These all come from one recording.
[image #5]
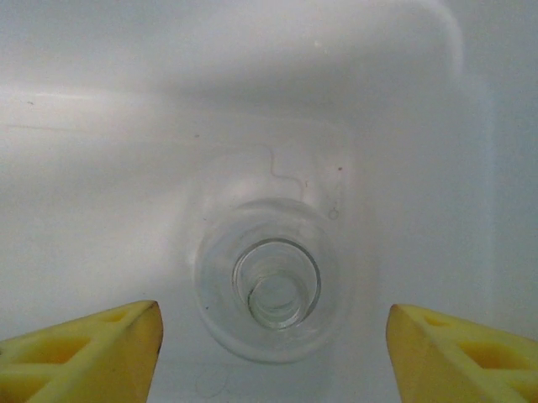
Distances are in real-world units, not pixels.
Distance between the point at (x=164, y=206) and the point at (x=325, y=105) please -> I get 0.122 m.
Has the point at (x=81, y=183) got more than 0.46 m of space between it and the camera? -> No
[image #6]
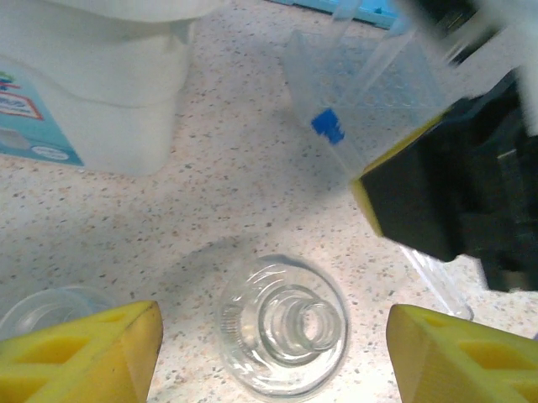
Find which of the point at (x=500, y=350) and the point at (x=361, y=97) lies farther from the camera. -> It would be the point at (x=361, y=97).
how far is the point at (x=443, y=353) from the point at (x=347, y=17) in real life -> roughly 0.359 m
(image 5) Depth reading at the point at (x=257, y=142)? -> About 0.211 m.
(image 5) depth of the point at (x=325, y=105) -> Its depth is about 0.215 m.
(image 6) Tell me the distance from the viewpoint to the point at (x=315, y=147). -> Estimated at 0.282 m.
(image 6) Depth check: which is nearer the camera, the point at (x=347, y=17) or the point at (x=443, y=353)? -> Going with the point at (x=443, y=353).
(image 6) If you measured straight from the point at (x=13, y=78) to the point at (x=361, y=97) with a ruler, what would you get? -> About 0.275 m.
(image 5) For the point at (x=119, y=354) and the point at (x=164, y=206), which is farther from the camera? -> Looks like the point at (x=164, y=206).
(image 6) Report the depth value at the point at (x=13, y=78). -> It's 0.122 m away.
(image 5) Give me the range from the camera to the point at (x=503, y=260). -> Looks like 0.209 m.
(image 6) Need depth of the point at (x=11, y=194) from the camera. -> That's 0.204 m.
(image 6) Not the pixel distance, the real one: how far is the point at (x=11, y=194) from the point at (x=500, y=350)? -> roughly 0.254 m
